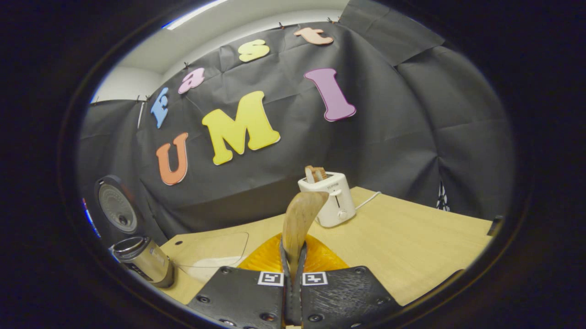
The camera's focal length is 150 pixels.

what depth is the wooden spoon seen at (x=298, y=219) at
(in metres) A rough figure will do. About 0.10 meters.
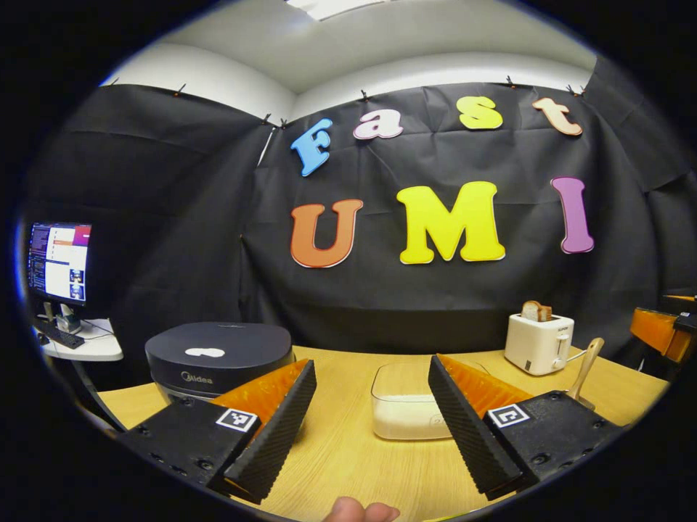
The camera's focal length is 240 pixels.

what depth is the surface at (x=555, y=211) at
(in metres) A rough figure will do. About 0.46 meters.
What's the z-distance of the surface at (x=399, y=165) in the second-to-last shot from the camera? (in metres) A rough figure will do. About 0.58 meters.
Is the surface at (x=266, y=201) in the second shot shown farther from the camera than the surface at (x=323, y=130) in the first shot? Yep.
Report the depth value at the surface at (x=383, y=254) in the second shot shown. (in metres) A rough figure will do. About 0.73 meters.
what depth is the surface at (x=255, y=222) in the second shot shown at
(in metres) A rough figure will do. About 0.97 meters.
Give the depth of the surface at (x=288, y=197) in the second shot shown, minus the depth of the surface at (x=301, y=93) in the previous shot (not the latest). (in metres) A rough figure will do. 0.40 meters.
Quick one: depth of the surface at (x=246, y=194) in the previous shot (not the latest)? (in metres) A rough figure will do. About 0.65 meters.
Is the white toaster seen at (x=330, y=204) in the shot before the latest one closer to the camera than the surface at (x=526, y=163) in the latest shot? Yep.
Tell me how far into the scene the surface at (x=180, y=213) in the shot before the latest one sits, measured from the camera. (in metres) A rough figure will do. About 0.67 meters.
